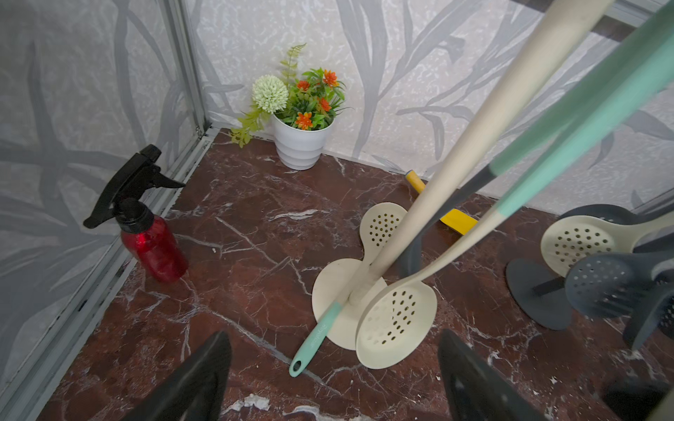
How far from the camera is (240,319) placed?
1.132ft

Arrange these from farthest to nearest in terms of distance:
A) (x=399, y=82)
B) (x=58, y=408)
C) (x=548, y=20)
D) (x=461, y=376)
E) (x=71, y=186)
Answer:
(x=399, y=82) → (x=71, y=186) → (x=58, y=408) → (x=548, y=20) → (x=461, y=376)

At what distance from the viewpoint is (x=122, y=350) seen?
0.971 feet

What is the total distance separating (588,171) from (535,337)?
447mm

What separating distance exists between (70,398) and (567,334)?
2.533ft

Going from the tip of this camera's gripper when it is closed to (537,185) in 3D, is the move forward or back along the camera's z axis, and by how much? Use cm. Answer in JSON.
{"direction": "forward", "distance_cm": 2.4}

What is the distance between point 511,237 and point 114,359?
2.508 feet

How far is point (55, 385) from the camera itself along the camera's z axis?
0.266m

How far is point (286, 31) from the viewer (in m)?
0.437

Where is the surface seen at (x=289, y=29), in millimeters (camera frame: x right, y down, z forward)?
(-84, -309, 434)

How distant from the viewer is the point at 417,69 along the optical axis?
46.8cm

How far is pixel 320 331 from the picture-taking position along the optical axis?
0.345 m

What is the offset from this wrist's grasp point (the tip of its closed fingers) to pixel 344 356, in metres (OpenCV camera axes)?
(0.013, 0.154, 0.253)

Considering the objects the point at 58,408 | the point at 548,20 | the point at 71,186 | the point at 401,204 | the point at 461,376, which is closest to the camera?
the point at 461,376

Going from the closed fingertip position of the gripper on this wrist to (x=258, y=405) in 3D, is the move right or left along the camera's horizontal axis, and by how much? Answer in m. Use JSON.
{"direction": "left", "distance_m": 0.097}

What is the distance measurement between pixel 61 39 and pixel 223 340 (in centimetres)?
40.8

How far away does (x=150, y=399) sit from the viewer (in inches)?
2.49

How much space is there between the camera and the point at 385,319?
0.255 meters

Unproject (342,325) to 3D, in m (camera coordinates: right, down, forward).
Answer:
(0.011, 0.169, 0.367)

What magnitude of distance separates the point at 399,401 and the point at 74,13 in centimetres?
62.5

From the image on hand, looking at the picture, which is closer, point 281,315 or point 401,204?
point 281,315

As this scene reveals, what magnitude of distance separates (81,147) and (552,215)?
102.5cm

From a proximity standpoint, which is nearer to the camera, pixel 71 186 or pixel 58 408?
pixel 58 408

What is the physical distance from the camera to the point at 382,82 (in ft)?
1.613

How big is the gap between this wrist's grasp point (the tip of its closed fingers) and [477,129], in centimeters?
13.4

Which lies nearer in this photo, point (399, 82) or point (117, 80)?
point (117, 80)

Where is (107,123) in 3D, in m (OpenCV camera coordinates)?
(-0.344, -0.122, 0.357)
